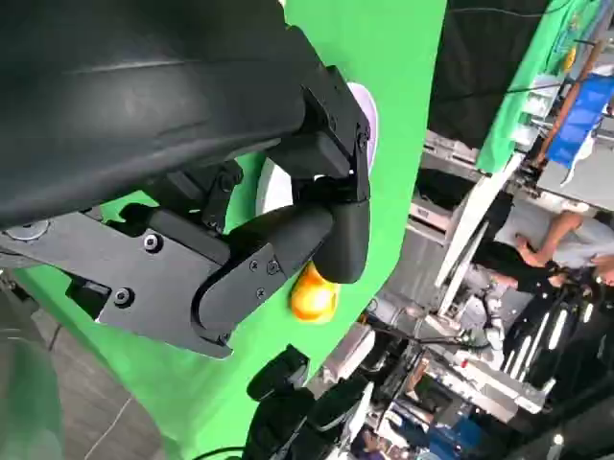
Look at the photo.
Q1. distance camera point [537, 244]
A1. Estimated at 295.9 cm.

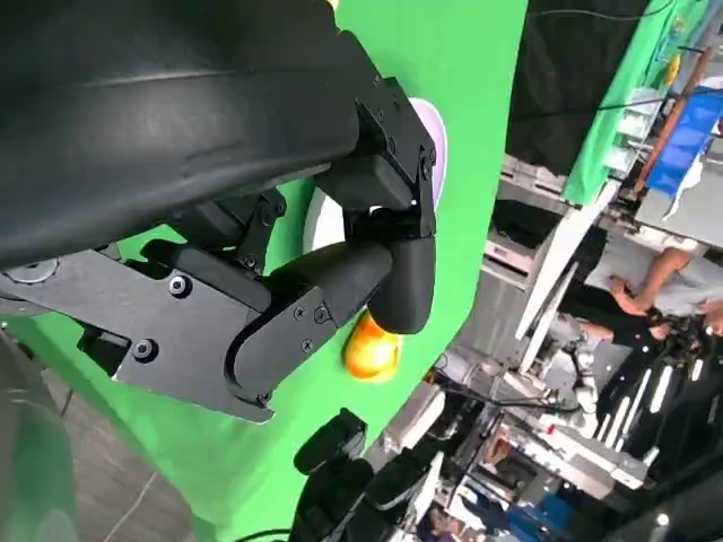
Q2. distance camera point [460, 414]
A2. Estimated at 364.7 cm.

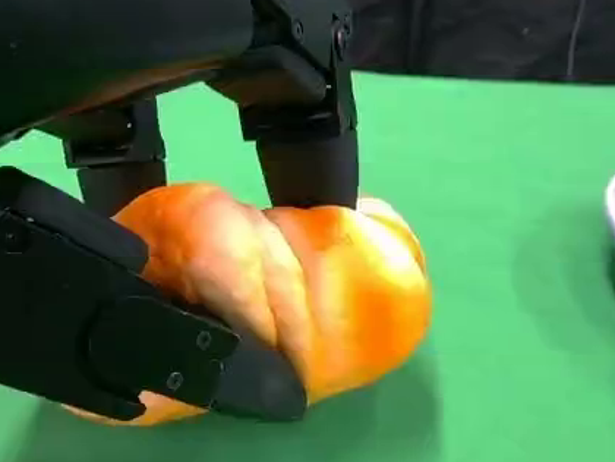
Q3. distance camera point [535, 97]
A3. Estimated at 46.2 cm.

